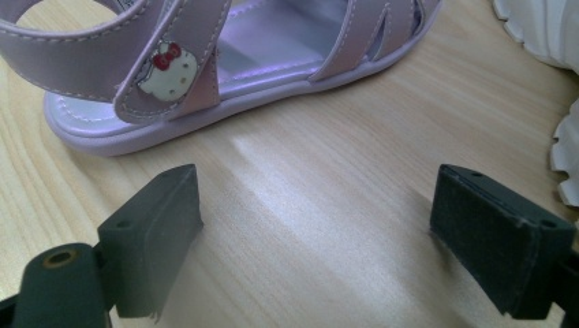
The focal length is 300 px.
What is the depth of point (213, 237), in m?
0.101
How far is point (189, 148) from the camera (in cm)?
11.8
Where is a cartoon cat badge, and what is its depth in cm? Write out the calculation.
Position in the image: (167, 82)
Opposite edges: (158, 97), (182, 49)
Span in pixels = √((182 − 158)² + (97 − 49)²) = 54 px
Actual span ≈ 1.4 cm
Depth = focal length × actual span ÷ span in pixels = 300 × 1.4 ÷ 54 = 7.8 cm
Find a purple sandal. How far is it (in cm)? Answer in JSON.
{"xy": [190, 60], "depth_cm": 8.1}
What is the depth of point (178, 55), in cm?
7.7
